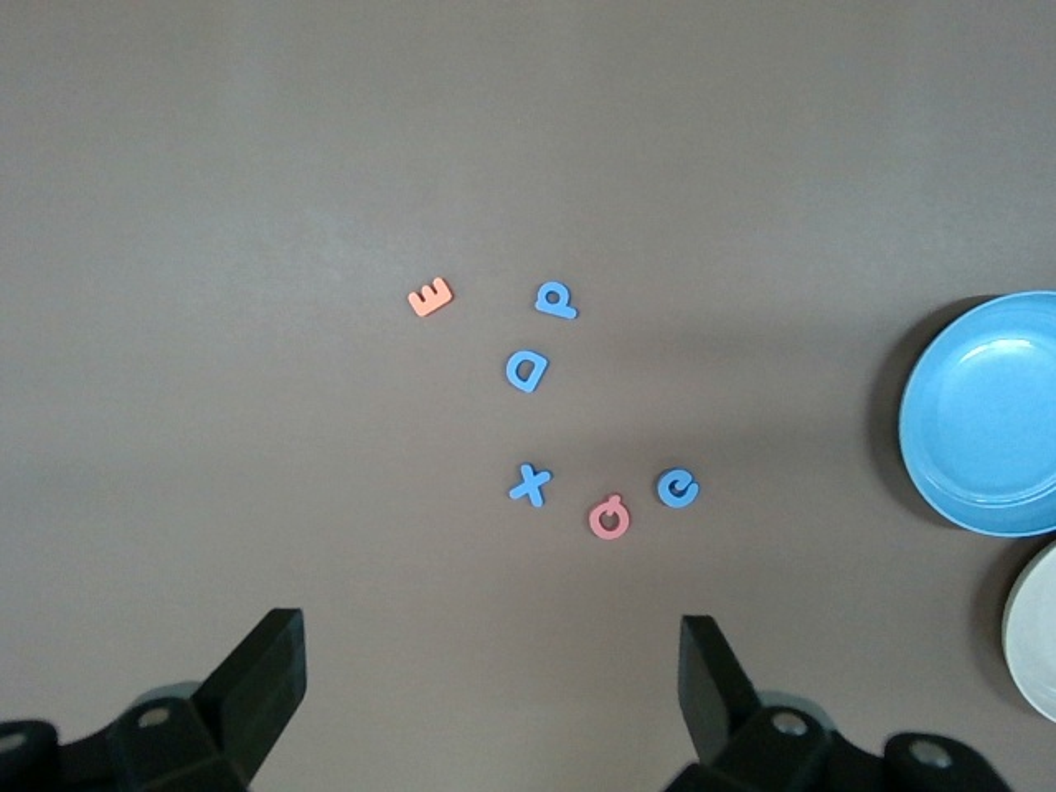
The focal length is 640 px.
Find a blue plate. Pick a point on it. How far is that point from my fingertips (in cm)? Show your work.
Where the fingertips would meet: at (493, 644), depth ~ 16.4 cm
Blue plate: at (977, 421), depth ~ 52.3 cm
Forward = object depth - fingertip depth = 52.3 - 16.4 = 35.9 cm
Right of the fingertips ~ 37.7 cm
Down from the fingertips ~ -4.7 cm
Total distance = sqrt(forward**2 + right**2 + down**2) = sqrt(35.9**2 + 37.7**2 + (-4.7)**2) = 52.3 cm
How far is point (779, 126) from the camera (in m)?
0.49
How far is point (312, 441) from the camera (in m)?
0.54
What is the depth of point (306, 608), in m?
0.56
